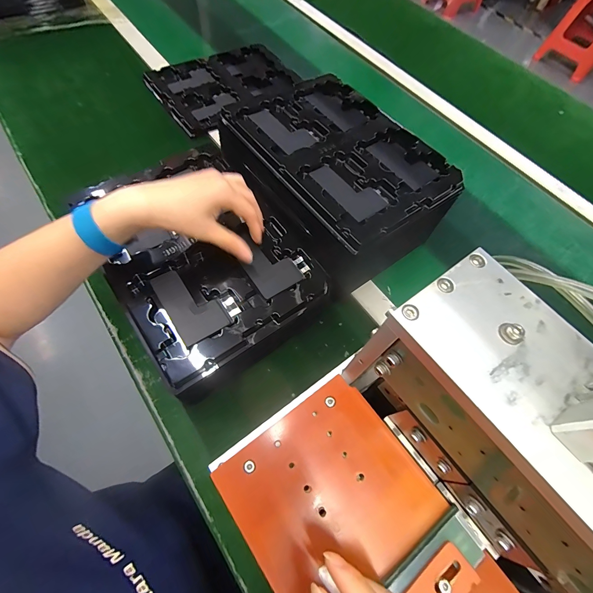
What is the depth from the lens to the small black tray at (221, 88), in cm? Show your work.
Edge pixels: (165, 109), (272, 52)
Real size across the line of sight ≈ 25.0 cm
Size in pixels = sqrt((272 - 165)^2 + (109 - 52)^2) = 121 px
Focal length ≈ 310 px
Distance = focal length * real size / size in pixels = 310 * 25.0 / 121 = 64.0 cm
